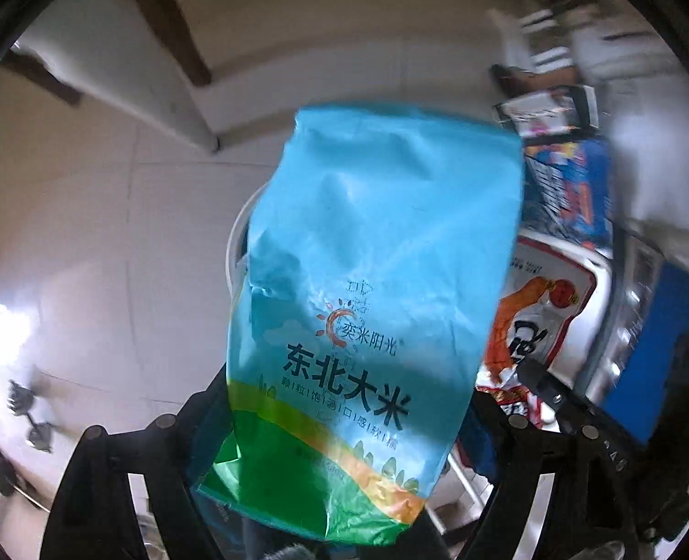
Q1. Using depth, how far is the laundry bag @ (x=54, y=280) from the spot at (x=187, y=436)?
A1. no laundry bag in view

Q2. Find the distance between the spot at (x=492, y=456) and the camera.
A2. around 2.5 inches

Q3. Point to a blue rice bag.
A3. (x=374, y=296)

